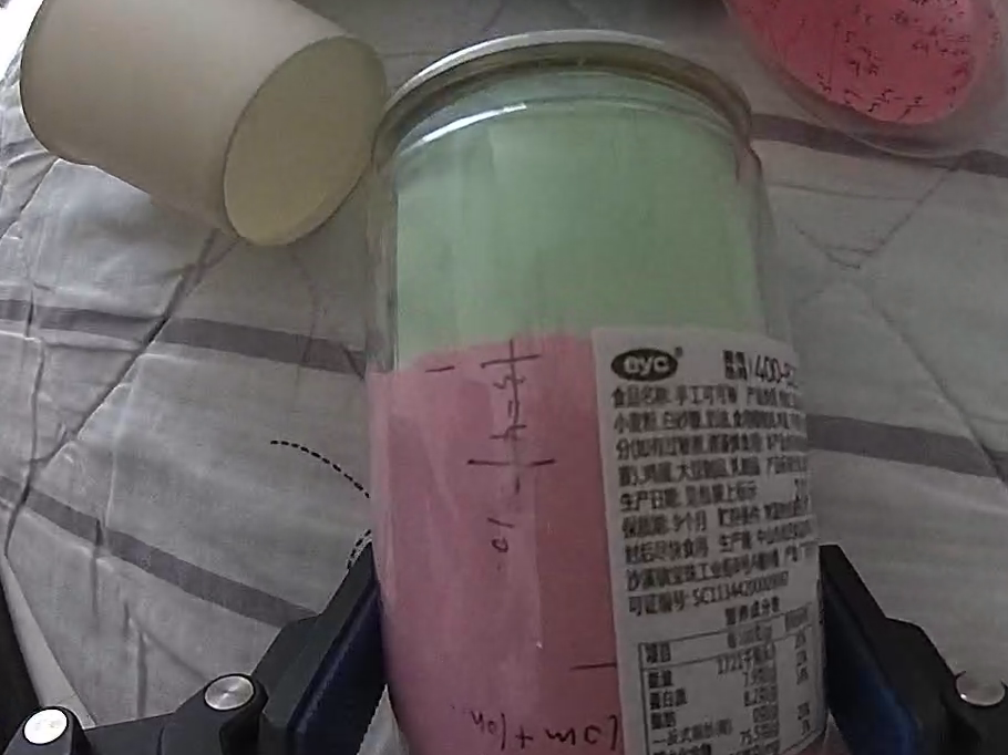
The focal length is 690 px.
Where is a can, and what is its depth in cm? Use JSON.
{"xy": [596, 513], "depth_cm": 7.3}
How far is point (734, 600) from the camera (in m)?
0.074
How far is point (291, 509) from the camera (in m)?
0.144
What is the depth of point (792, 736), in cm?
7.5
